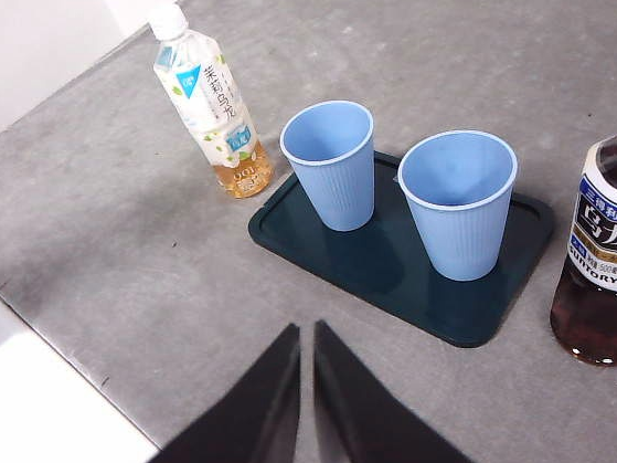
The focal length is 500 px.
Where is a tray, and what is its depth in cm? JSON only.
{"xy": [378, 262], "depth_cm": 45.7}
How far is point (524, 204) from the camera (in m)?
0.456
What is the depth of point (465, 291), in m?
0.417
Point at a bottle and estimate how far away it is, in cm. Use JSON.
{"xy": [191, 69], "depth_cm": 45.5}
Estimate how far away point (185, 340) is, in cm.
46.1
